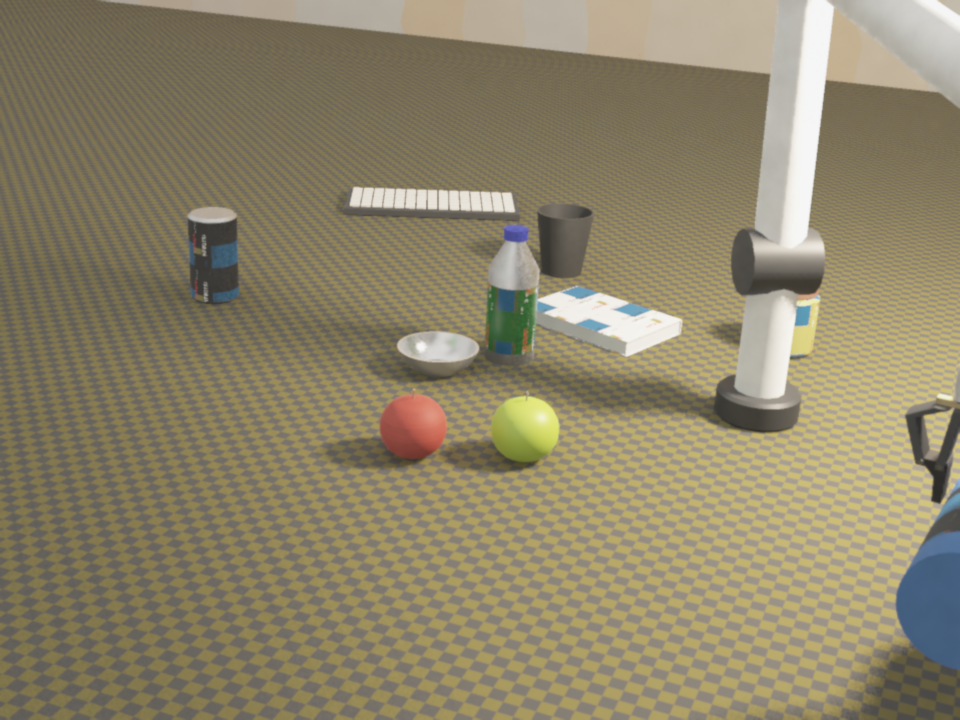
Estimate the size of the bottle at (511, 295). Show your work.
Physical size ≈ 17.7 cm
Opposite edges: (508, 365), (516, 225)
Size in the image = √((516 − 508)² + (365 − 225)²) = 140 px
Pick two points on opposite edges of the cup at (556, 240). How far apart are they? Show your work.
Physical size ≈ 7.2 cm
Opposite edges: (539, 240), (587, 240)
Size in the image = 587 − 539 = 48 px
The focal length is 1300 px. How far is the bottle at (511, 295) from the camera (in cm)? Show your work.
Distance from the camera = focal length × physical size / size in the image = 1300 × 17.7 / 140 = 164.4 cm
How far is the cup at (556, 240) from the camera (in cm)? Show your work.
Distance from the camera = focal length × physical size / size in the image = 1300 × 7.2 / 48 = 195.0 cm
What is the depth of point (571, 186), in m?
2.468
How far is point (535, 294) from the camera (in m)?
1.617
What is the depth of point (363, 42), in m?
3.933
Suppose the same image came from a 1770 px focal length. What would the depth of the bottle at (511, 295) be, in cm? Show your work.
Distance from the camera = focal length × physical size / size in the image = 1770 × 17.7 / 140 = 223.8 cm
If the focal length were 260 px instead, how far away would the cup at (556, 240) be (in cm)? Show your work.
Distance from the camera = focal length × physical size / size in the image = 260 × 7.2 / 48 = 39.0 cm
